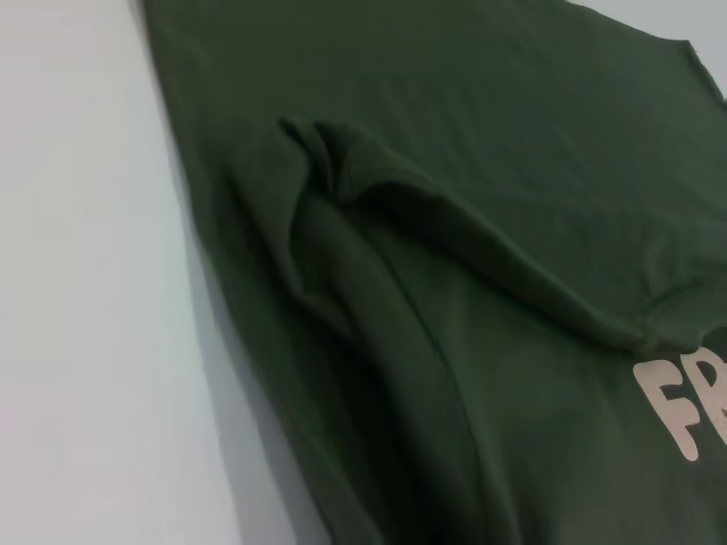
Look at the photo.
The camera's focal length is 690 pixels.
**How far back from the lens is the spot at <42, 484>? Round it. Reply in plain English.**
The picture puts the spot at <42, 484> at a depth of 17cm.

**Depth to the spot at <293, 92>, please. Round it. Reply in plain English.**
The depth of the spot at <293, 92> is 30cm.

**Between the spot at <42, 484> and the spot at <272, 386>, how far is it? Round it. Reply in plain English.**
In the real scene, the spot at <272, 386> and the spot at <42, 484> are separated by 7cm, point to point.

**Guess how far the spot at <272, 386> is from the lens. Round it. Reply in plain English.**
Looking through the camera, the spot at <272, 386> is about 21cm away.

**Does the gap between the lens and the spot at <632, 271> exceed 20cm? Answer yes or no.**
Yes

